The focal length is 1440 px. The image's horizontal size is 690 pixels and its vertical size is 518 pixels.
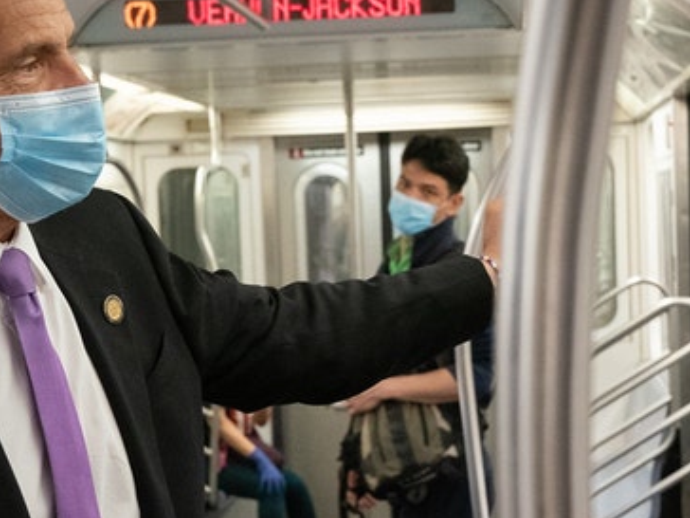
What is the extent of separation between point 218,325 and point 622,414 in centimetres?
714

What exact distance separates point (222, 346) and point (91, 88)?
0.41 metres

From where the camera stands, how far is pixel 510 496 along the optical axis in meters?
0.66

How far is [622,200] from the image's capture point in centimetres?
888

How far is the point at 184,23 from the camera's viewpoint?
629cm

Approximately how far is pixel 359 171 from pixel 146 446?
6747 mm

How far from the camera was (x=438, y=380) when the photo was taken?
4.40m

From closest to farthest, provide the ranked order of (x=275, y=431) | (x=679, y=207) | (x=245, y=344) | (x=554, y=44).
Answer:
(x=554, y=44) → (x=245, y=344) → (x=679, y=207) → (x=275, y=431)

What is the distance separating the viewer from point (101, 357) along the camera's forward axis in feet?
5.75

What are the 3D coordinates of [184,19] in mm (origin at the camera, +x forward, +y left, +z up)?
(6291, 692, 1030)

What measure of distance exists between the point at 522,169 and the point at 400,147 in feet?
25.5

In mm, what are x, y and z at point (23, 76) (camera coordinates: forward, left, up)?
(1808, 399, 225)

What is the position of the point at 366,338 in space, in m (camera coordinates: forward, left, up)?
(2.07, -0.03, -0.12)

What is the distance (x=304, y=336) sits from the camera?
6.79 feet

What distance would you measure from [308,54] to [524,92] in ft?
20.0

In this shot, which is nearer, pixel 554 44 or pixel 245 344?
pixel 554 44

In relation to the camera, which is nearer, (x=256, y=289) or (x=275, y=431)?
(x=256, y=289)

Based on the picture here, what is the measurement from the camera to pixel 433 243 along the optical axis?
4465mm

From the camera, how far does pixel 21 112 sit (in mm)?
1792

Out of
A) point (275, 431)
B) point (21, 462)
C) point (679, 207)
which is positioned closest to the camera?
point (21, 462)

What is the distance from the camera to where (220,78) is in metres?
7.45

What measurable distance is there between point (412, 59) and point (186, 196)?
2.18 meters

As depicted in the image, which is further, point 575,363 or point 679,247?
point 679,247
